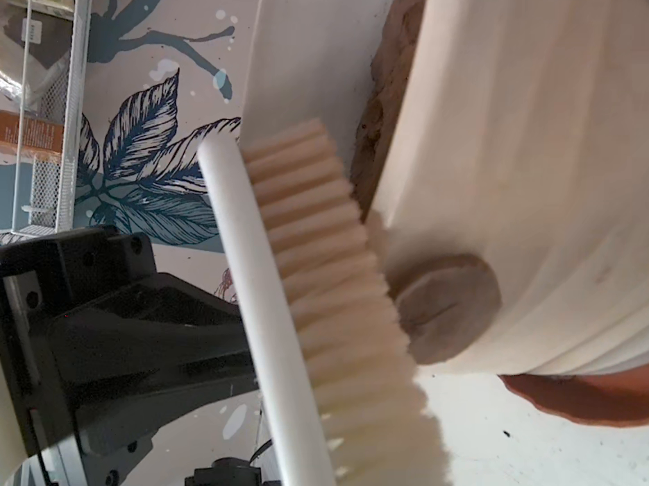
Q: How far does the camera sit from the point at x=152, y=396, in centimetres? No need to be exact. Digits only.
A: 17
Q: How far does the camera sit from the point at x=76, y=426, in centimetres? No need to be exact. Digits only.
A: 17
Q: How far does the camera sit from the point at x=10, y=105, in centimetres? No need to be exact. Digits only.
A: 65
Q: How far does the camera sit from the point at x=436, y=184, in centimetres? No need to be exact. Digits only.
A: 10
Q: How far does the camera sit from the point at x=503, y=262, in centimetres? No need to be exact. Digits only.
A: 11
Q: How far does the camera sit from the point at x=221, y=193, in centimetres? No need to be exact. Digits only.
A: 10
